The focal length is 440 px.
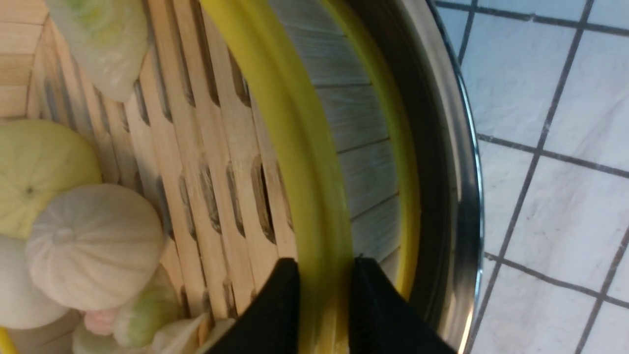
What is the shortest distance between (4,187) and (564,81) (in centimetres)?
22.4

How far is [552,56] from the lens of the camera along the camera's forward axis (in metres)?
0.164

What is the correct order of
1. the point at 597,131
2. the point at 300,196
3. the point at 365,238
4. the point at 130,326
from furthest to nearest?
1. the point at 130,326
2. the point at 597,131
3. the point at 365,238
4. the point at 300,196

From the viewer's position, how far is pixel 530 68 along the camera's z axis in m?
0.168

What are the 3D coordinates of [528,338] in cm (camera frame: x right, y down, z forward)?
(8.7, 6.4, 18.3)

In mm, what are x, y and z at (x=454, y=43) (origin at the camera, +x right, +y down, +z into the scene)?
(55, -55, 177)

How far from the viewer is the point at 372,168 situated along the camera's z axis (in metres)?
0.117

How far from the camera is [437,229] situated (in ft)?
0.431

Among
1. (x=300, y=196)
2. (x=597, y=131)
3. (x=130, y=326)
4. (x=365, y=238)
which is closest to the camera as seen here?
(x=300, y=196)

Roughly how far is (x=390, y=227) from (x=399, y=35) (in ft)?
0.182

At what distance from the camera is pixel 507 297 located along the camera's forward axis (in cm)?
18.4

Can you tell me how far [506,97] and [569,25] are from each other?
3.2cm

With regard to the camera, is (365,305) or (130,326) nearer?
(365,305)

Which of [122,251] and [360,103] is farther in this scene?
[122,251]

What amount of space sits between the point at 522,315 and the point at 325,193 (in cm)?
13.4

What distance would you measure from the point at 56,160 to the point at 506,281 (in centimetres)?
19.5

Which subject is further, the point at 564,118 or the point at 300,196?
the point at 564,118

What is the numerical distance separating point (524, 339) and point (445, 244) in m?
0.086

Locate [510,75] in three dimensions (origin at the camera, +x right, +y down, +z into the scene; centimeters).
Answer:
(7.4, -4.1, 17.1)

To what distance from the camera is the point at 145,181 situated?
190 millimetres

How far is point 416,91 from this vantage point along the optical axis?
0.132 meters

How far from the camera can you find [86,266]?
16.8cm

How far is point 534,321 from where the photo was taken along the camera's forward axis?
181mm
